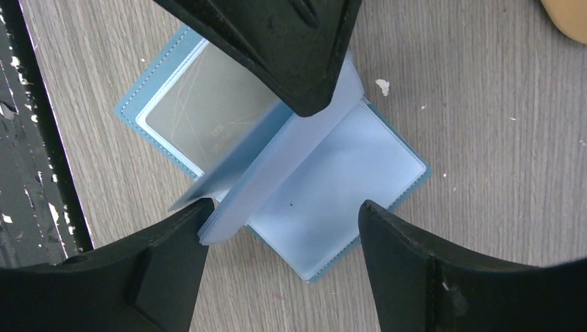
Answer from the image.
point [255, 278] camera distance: 19.7 cm
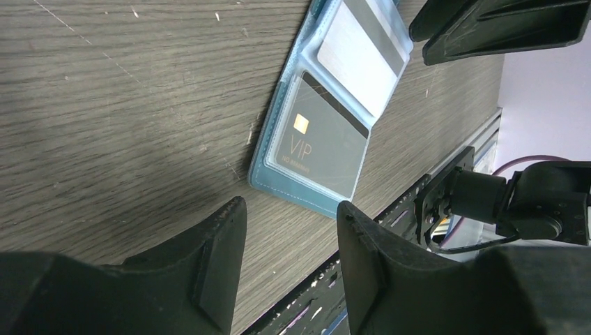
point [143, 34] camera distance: 11.1 cm
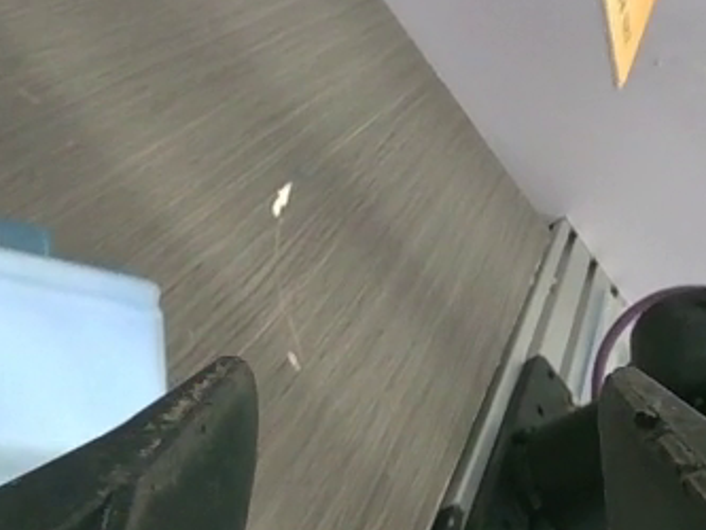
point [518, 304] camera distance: 58.9 cm
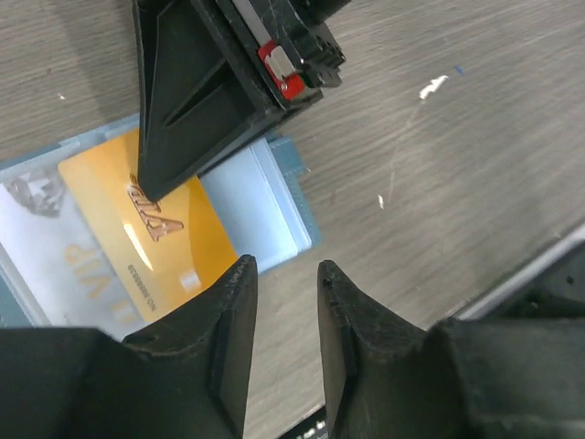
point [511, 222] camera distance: 30.1 cm
